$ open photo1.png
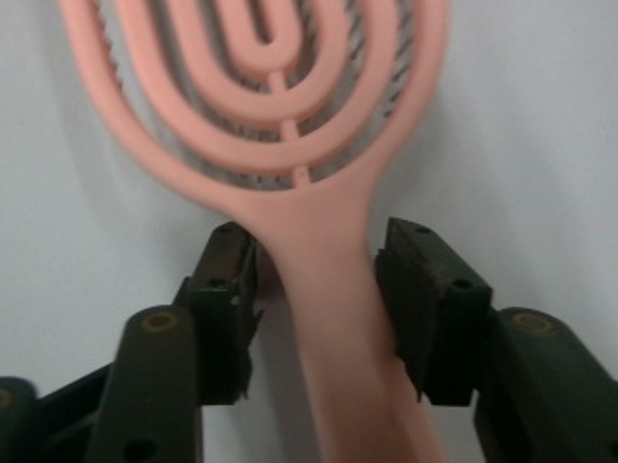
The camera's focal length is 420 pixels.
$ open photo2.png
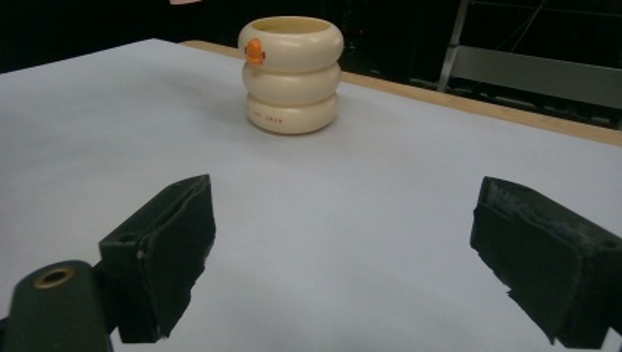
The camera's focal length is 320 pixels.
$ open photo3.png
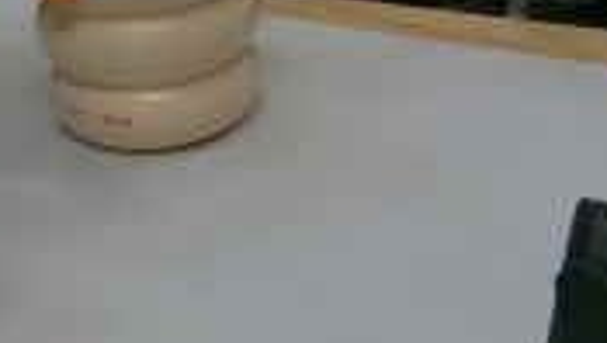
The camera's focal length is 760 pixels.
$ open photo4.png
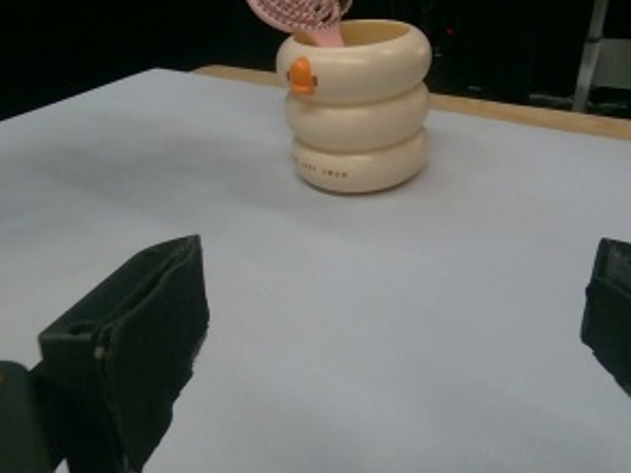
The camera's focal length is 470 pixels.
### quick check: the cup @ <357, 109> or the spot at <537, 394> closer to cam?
spot at <537, 394>

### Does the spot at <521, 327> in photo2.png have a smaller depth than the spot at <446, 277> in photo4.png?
Yes.

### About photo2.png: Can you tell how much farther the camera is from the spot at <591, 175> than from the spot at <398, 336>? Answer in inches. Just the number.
4.7

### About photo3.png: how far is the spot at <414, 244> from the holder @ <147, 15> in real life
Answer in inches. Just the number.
5.4

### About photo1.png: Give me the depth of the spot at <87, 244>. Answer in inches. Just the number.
4.1

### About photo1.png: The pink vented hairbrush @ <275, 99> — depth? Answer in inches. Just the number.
3.0

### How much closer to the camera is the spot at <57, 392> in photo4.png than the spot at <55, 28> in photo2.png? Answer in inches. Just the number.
27.0

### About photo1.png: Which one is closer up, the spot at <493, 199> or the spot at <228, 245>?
spot at <228, 245>

